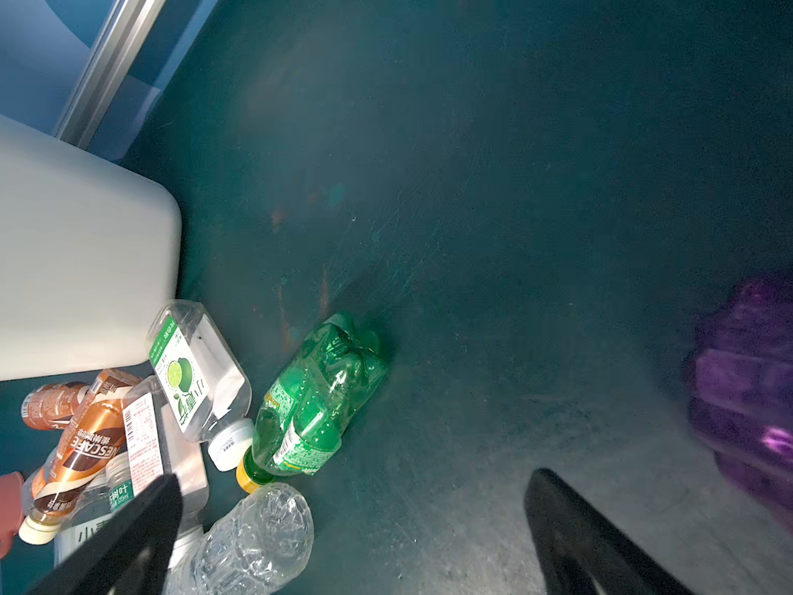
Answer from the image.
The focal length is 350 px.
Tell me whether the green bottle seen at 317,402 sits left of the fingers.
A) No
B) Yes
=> B)
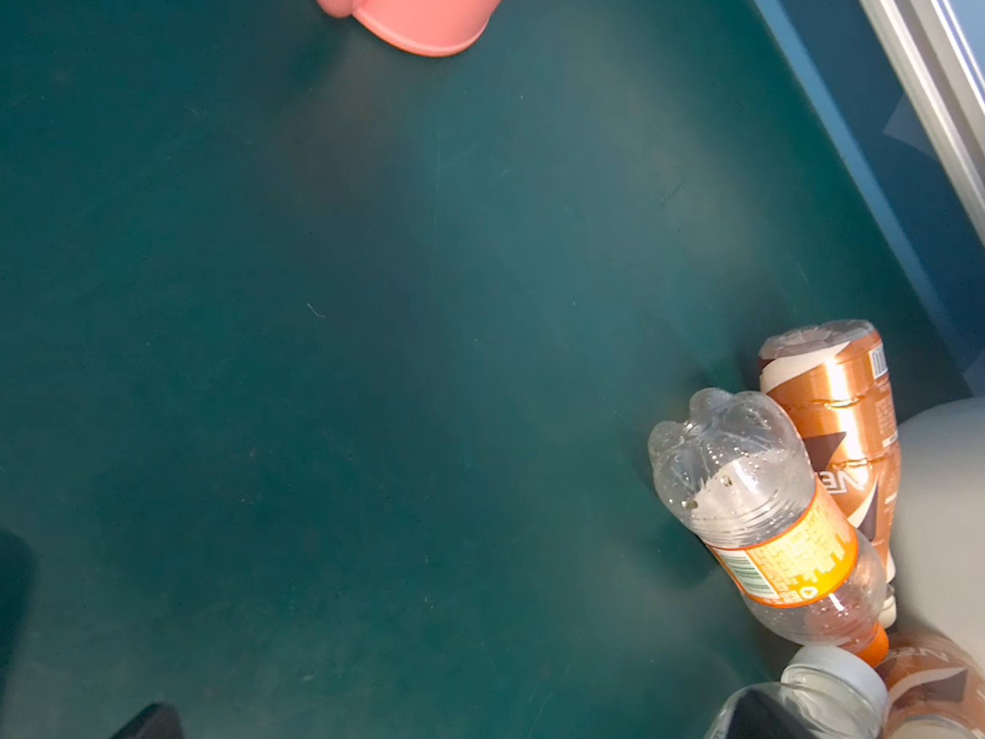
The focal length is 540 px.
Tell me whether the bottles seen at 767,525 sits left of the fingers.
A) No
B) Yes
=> A)
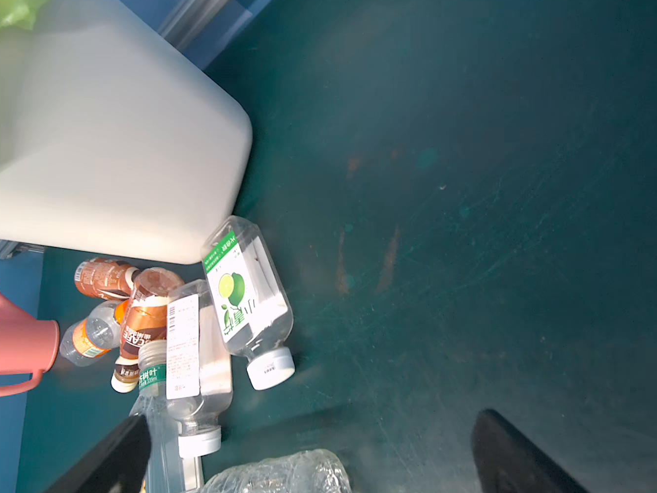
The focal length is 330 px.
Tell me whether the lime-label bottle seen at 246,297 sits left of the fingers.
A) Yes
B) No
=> A)
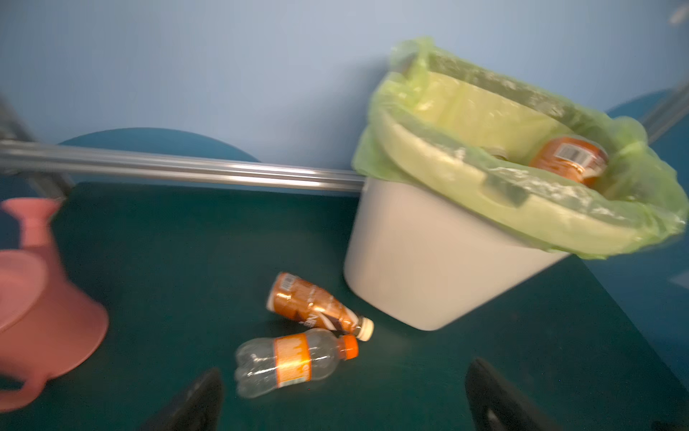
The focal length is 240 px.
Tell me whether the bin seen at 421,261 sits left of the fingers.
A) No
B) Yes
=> A)
